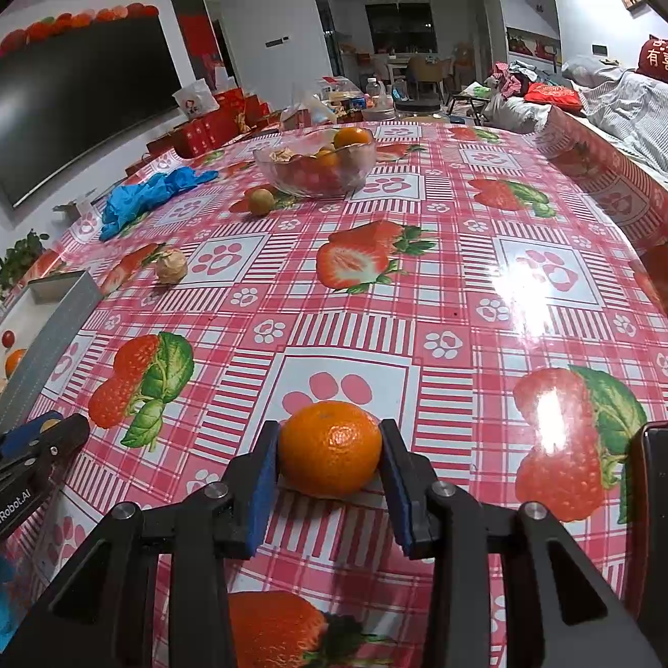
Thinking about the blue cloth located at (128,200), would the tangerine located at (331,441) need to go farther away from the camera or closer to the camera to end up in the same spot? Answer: farther
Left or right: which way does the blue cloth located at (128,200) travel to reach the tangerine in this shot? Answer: right
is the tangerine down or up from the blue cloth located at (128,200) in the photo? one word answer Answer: down
